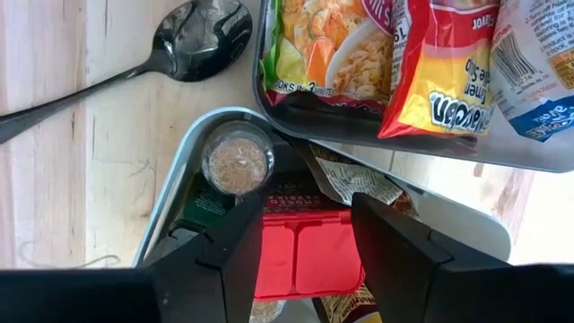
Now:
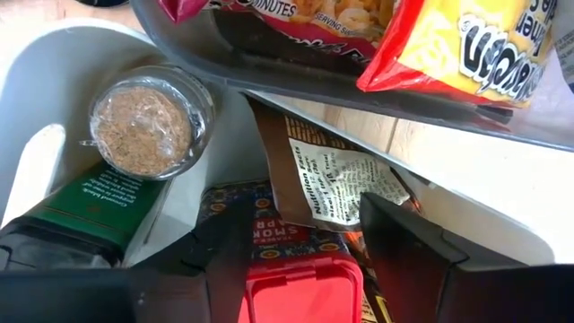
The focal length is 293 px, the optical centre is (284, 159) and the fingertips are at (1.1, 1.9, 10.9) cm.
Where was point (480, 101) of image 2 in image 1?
[450, 135]
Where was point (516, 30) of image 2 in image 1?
[464, 93]
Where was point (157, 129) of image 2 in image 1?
[248, 164]
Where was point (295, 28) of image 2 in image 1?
[333, 99]
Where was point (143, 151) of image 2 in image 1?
[238, 178]
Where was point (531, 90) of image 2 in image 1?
[485, 124]
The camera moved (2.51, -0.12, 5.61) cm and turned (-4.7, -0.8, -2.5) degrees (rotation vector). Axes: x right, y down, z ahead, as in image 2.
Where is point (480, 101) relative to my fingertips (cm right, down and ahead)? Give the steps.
In image 1: (450, 135)
Lens distortion: small
Corrected for the turn = (450, 135) rotated by (4.7, 0.8, 2.5) degrees = (458, 118)
Parallax in x = 458 − 480 = -22 px
Pixels from centre = 458 − 284 = 174 px
Depth = (focal length × move right − pixels from centre × move ahead) ÷ parallax = (293 × 2.51 − 174 × 5.61) ÷ (-22) = (735.43 − 976.14) ÷ (-22) = -240.71 ÷ (-22) = 10.9 cm
Right of the camera = (x − centre x) × depth ÷ focal length = (480 − 284) × 10.9 ÷ 293 = 7.3 cm
Down from the camera = (y − centre y) × depth ÷ focal length = (101 − 159) × 10.9 ÷ 293 = -2.2 cm
From the fingertips = (right, down, depth) − fingertips = (7.3, -2.2, 10.9) − (1.1, 1.9, 10.9) = (6.2, -4.1, 0.0) cm
Is that point where the fingertips would close? no
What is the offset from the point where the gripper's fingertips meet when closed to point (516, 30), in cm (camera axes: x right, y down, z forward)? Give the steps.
In image 1: (464, 93)
Lens distortion: small
Corrected for the turn = (464, 93) rotated by (4.7, 0.8, 2.5) degrees = (477, 75)
Parallax in y = 75 − 30 = 45 px
Pixels from centre = 75 − 159 = -84 px
Depth = (focal length × move down − pixels from centre × move ahead) ÷ parallax = (293 × (-0.12) − (-84) × 5.61) ÷ 45 = (-35.16 − (-471.24)) ÷ 45 = 436.08 ÷ 45 = 9.7 cm
Right of the camera = (x − centre x) × depth ÷ focal length = (516 − 284) × 9.7 ÷ 293 = 7.7 cm
Down from the camera = (y − centre y) × depth ÷ focal length = (30 − 159) × 9.7 ÷ 293 = -4.3 cm
From the fingertips = (right, down, depth) − fingertips = (7.7, -4.3, 9.7) − (1.1, 1.9, 10.9) = (6.6, -6.2, -1.2) cm
Is that point where the fingertips would close? no
